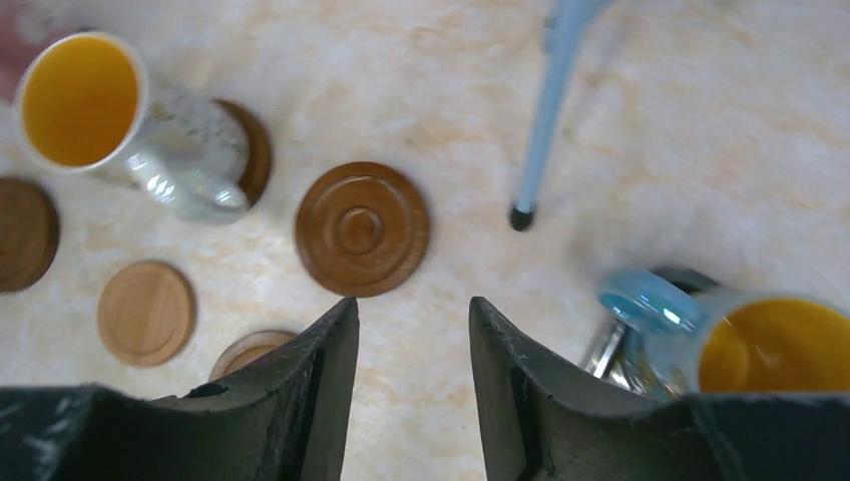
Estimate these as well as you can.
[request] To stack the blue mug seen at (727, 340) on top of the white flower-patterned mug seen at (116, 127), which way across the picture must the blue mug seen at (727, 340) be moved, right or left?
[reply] left
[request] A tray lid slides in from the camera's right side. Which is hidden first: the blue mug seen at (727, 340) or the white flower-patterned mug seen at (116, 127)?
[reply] the blue mug
